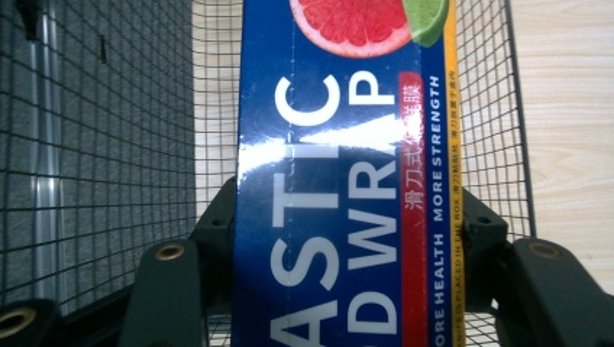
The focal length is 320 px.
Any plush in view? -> nope
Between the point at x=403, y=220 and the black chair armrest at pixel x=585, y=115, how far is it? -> There isn't a black chair armrest in this view.
